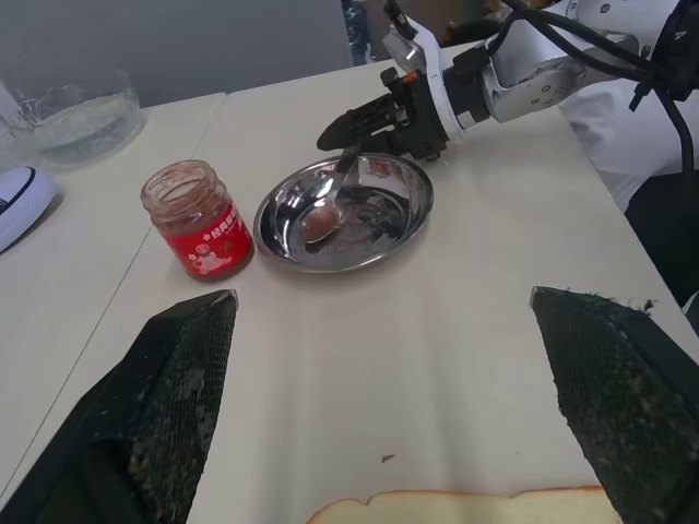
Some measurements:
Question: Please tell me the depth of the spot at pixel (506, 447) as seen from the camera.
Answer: 0.206 m

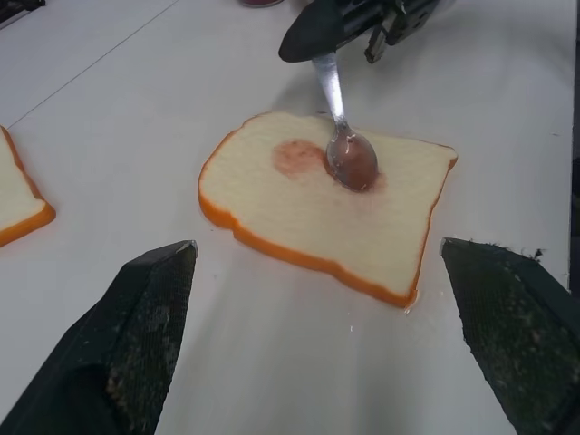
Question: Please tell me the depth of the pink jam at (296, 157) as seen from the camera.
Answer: 0.223 m

